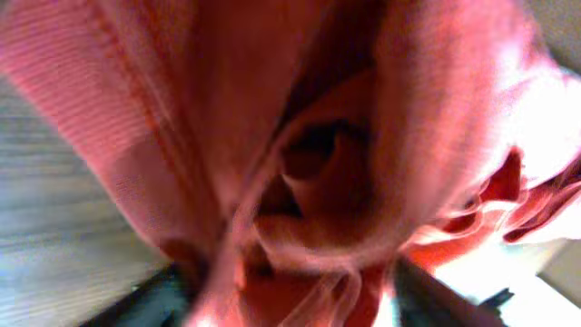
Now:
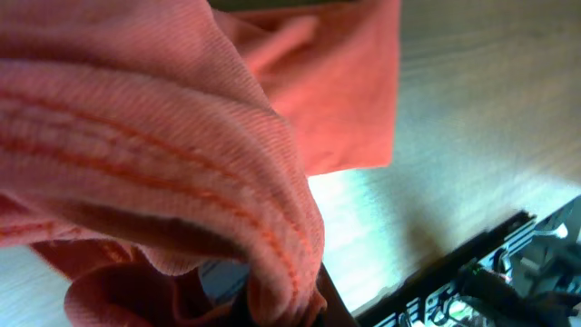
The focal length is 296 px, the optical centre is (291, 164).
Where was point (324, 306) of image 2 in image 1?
on the gripper
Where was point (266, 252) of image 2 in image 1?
moved
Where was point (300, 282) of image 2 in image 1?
moved
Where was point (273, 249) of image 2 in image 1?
moved
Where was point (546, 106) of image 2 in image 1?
out of view
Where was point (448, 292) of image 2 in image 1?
out of view
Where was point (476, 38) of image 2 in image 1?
out of view
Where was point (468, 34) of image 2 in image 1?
out of view
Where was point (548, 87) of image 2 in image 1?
out of view
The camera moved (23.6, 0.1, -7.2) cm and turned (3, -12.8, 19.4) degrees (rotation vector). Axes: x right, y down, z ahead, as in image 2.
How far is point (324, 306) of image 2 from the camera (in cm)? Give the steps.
Same point in image 1: it moves with the camera, so can't triangulate
Depth by eye ≈ 6.2 cm
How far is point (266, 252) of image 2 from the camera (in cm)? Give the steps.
Same point in image 1: it moved, so can't triangulate
Depth by eye ≈ 6.8 cm
